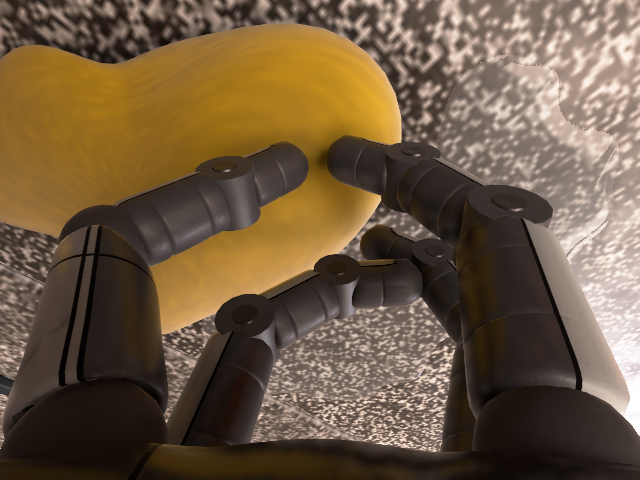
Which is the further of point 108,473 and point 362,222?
point 362,222

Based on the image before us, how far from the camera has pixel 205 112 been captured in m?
0.121

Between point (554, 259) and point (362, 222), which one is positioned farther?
point (362, 222)

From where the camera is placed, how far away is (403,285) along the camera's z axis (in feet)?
0.383

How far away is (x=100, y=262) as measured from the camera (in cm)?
6.4

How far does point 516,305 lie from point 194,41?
12.5cm

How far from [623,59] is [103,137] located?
0.678 feet

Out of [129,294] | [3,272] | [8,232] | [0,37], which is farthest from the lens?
[3,272]

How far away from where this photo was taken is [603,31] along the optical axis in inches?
5.47

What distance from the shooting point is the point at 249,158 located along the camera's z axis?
104 mm

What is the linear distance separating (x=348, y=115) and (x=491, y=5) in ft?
0.239

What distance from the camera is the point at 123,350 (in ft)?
0.167

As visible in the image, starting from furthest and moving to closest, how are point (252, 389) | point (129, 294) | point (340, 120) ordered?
point (340, 120)
point (252, 389)
point (129, 294)

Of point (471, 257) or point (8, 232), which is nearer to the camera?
point (471, 257)

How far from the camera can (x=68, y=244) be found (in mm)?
69

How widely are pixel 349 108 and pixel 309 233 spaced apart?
55mm

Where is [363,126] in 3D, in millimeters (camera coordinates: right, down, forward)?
(15, -39, 124)

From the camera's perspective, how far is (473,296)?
0.205ft

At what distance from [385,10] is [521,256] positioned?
0.382ft

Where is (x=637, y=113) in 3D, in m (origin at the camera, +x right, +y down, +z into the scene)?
(0.140, -0.056, 0.157)

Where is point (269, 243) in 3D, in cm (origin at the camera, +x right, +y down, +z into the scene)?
(-2.2, 0.2, 15.5)

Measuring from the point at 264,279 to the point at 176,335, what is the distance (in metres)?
0.117

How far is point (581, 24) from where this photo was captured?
13.8 centimetres
